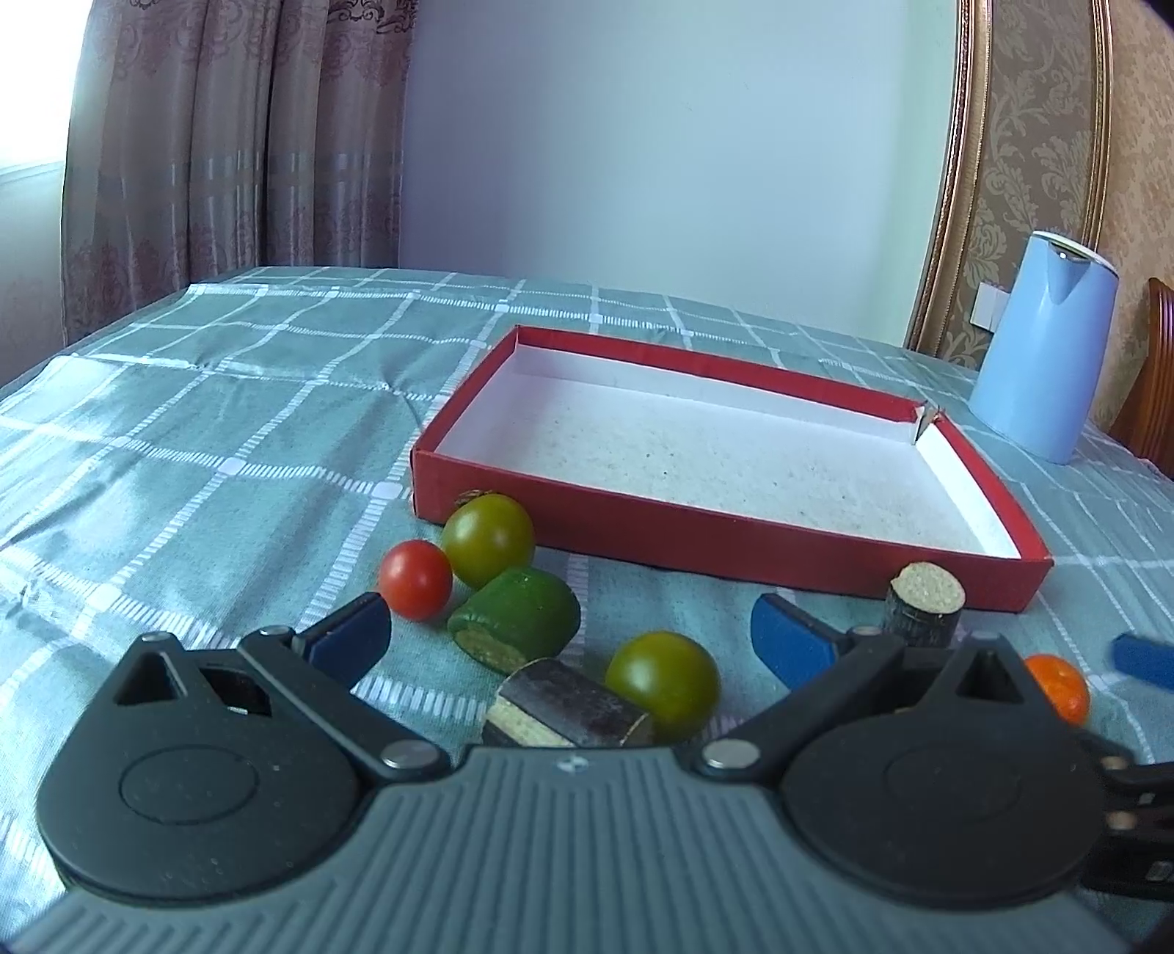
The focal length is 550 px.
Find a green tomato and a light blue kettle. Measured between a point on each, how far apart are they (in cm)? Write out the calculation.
Green tomato: at (486, 538), depth ~ 18.6 cm
Light blue kettle: at (1033, 392), depth ~ 40.7 cm
Gap across the image ~ 51.2 cm
Depth gap = 40.7 - 18.6 = 22.1 cm
Distance = sqrt(gap across the image**2 + depth gap**2) = sqrt(51.2**2 + 22.1**2) = 55.8 cm
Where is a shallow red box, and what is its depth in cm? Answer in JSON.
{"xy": [637, 452], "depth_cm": 29.7}
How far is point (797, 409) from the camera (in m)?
0.364
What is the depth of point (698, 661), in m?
0.146
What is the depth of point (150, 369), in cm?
32.2
